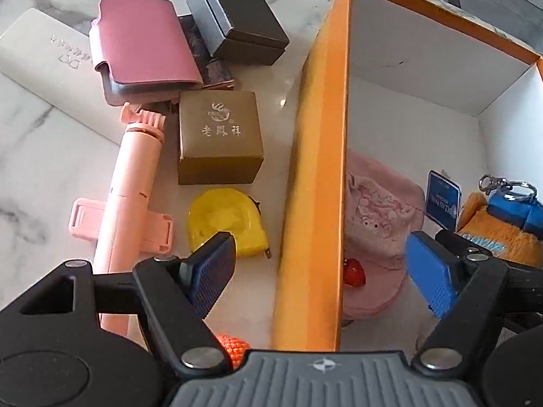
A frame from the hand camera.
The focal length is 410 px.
Imagine sliding the white case at (45, 63) to where the dark box at (241, 19) is: how far left/right, up/down and forward/back does it go, by the camera's axes?
right 14.9 centimetres, up 3.8 centimetres, forward 5.8 centimetres

Does the gold box at (220, 136) measure wider than 4 centimetres? (yes/no)
yes

Which side of the image should the pink wallet move toward to become horizontally centred?
right

